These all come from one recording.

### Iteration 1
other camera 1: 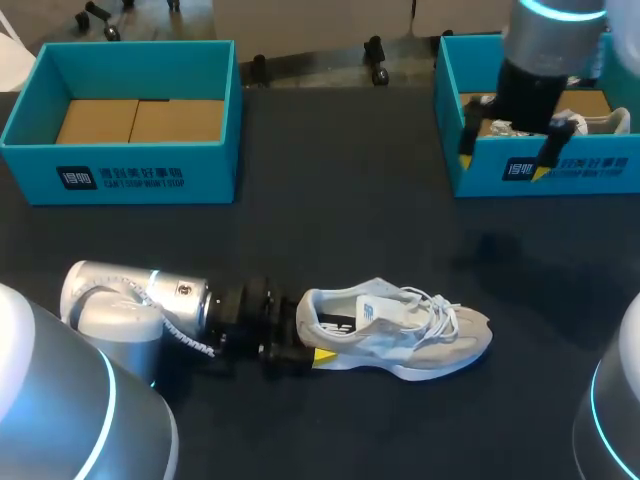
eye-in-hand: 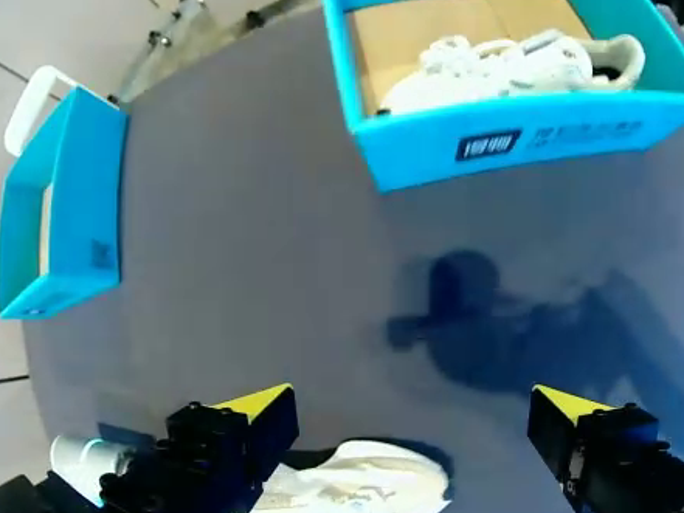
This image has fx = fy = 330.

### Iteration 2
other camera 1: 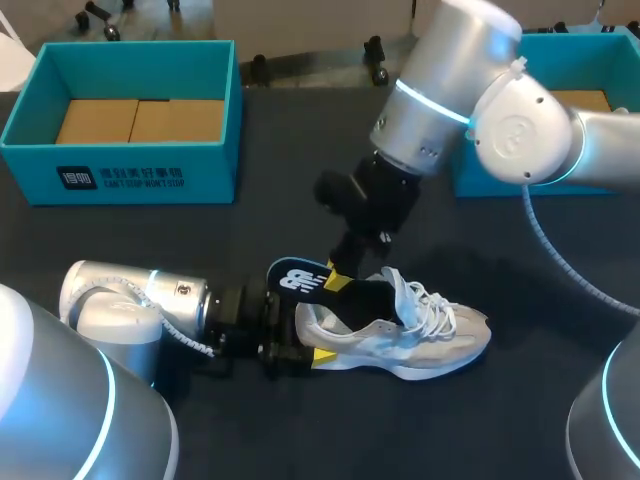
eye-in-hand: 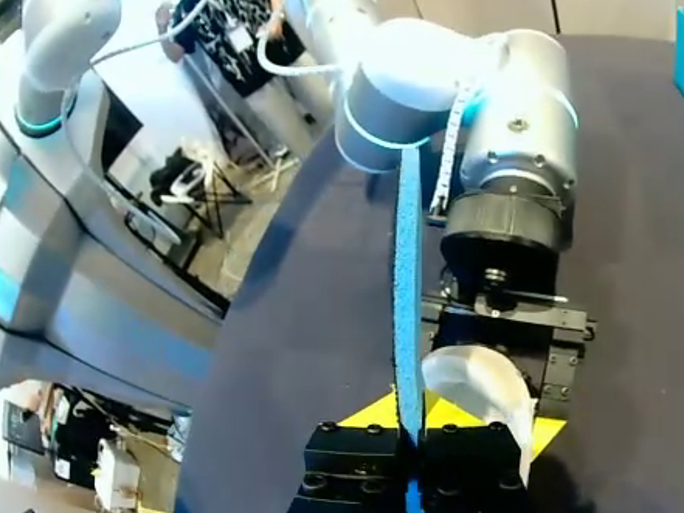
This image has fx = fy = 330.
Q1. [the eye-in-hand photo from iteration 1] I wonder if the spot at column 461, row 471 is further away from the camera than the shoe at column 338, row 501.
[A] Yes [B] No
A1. [A] Yes

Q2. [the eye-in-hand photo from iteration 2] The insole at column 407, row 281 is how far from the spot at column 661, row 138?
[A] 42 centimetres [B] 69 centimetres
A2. [A] 42 centimetres

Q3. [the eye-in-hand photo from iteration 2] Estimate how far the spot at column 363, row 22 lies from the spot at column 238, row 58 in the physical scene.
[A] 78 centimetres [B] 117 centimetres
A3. [B] 117 centimetres

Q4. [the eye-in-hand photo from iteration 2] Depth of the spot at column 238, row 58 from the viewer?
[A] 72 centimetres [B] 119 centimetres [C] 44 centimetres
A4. [B] 119 centimetres

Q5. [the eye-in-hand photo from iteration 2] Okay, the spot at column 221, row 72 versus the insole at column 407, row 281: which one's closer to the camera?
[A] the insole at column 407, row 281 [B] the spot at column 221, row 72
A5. [A] the insole at column 407, row 281

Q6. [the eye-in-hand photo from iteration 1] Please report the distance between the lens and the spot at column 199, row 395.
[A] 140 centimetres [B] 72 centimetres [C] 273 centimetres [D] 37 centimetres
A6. [D] 37 centimetres

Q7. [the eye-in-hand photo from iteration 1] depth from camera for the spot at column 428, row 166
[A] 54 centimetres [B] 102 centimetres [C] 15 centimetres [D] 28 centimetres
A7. [D] 28 centimetres

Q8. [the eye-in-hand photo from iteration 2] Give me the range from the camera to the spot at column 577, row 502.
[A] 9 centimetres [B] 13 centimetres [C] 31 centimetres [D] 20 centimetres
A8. [B] 13 centimetres

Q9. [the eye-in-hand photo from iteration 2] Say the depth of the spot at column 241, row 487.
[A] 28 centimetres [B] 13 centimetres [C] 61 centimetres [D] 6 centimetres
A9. [A] 28 centimetres

